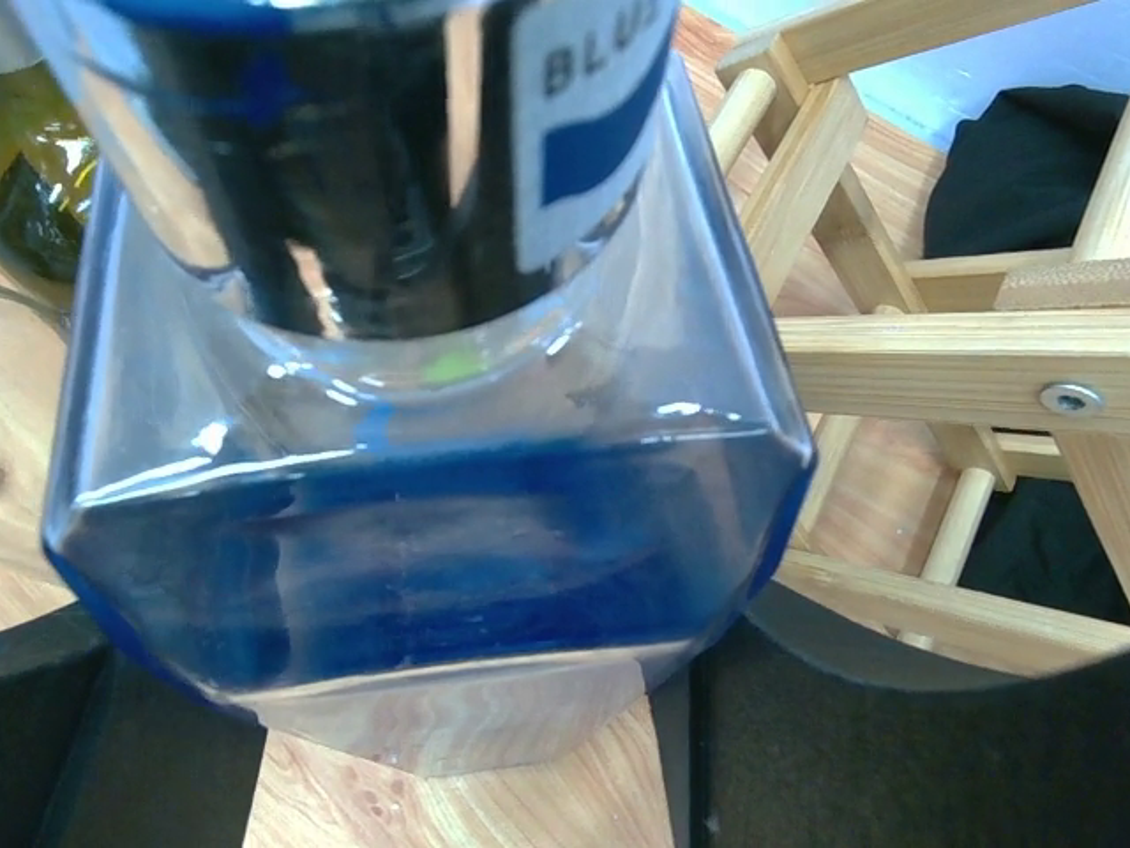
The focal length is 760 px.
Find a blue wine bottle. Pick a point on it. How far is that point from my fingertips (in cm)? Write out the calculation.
Where the fingertips would meet: pixel (463, 519), depth ≈ 14.9 cm
Blue wine bottle: pixel (424, 444), depth ≈ 6.1 cm
Forward = object depth - fingertip depth = 6.1 - 14.9 = -8.8 cm
Right of the fingertips ≈ 0.0 cm
Down from the fingertips ≈ -1.8 cm
Distance = √(forward² + right² + down²) = √((-8.8)² + 0.0² + (-1.8)²) = 9.0 cm
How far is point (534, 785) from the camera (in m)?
0.297
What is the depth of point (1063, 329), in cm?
10.7
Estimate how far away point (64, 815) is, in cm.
6.8
